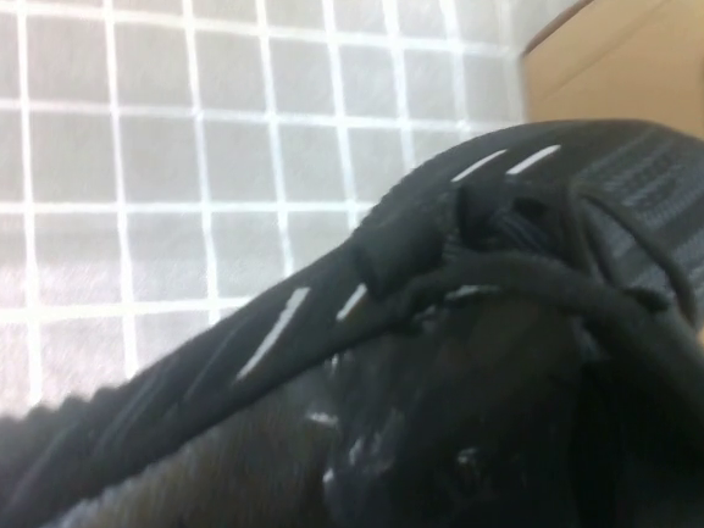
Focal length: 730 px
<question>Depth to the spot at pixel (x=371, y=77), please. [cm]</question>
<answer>41.9</answer>
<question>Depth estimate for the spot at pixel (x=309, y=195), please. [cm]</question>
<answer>38.7</answer>
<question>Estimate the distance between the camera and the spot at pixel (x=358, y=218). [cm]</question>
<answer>39.5</answer>
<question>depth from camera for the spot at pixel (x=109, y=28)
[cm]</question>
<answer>36.6</answer>
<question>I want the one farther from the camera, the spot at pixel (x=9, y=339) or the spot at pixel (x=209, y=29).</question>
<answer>spot at pixel (x=209, y=29)</answer>
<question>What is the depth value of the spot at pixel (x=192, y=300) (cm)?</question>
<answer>35.0</answer>
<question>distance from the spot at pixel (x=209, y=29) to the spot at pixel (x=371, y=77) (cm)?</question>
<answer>9.3</answer>
